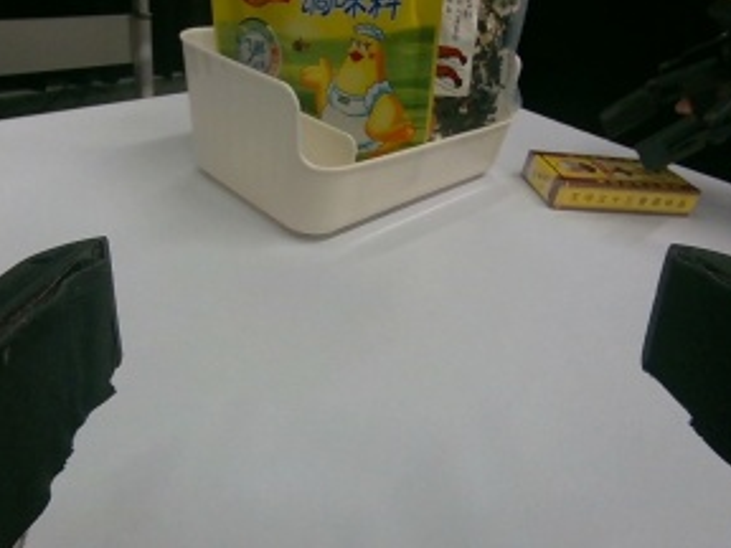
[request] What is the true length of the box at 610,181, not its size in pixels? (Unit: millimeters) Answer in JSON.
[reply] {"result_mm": 133}
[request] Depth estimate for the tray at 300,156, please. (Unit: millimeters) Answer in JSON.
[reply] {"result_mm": 295}
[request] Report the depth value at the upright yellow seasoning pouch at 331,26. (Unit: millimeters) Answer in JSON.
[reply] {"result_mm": 324}
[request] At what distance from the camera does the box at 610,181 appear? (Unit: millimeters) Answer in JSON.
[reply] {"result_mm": 417}
